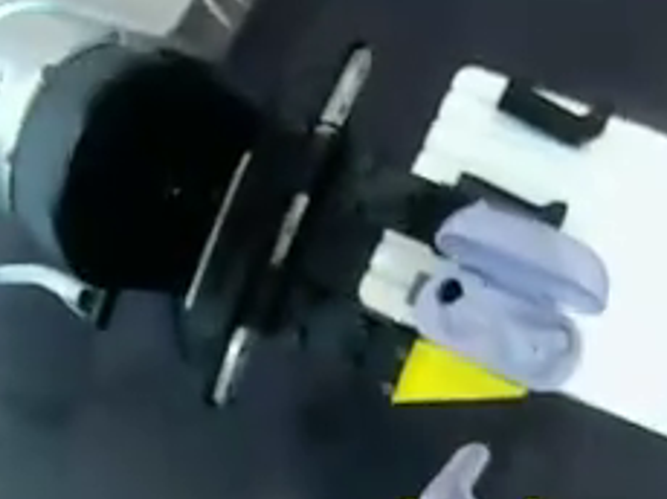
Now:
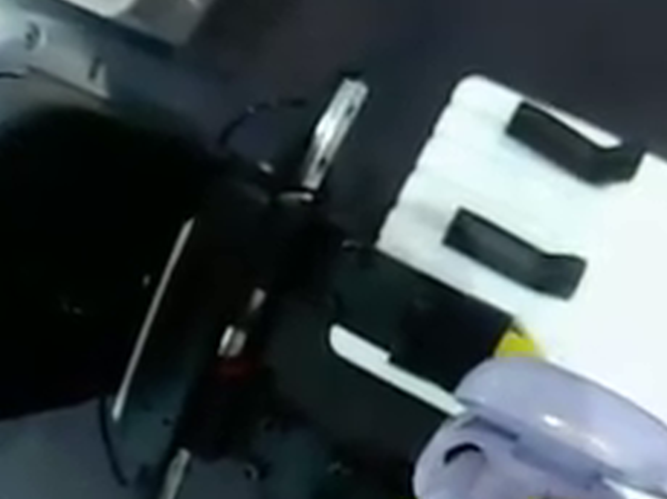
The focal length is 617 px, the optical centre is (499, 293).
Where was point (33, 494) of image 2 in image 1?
[90, 464]
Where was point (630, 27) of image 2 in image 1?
[599, 16]
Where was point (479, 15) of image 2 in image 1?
[470, 17]
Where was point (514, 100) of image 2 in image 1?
[503, 83]
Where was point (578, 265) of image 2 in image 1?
[561, 210]
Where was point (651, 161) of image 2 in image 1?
[616, 121]
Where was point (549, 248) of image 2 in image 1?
[537, 200]
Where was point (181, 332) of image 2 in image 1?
[242, 225]
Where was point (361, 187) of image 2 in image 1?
[379, 163]
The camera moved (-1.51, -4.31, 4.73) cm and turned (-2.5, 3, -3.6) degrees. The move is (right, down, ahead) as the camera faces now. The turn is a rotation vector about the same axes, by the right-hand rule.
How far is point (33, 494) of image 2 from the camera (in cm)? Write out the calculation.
Same point in image 1: (90, 464)
Lens distortion: too large to triangulate
Depth ≈ 30.3 cm
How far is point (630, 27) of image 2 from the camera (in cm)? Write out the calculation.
Same point in image 1: (599, 16)
Lens distortion: too large to triangulate
Depth ≈ 30.6 cm
